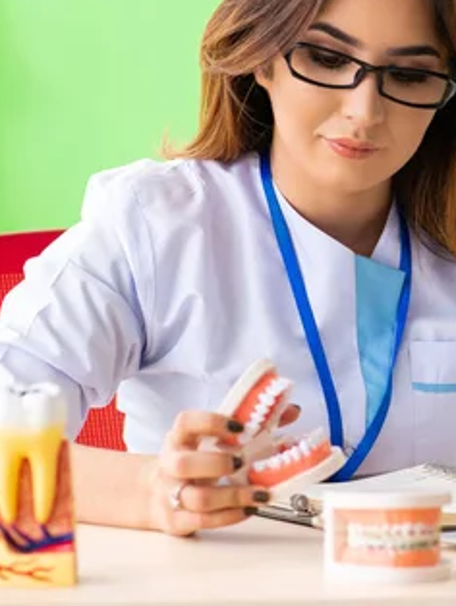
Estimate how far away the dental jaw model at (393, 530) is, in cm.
123.9
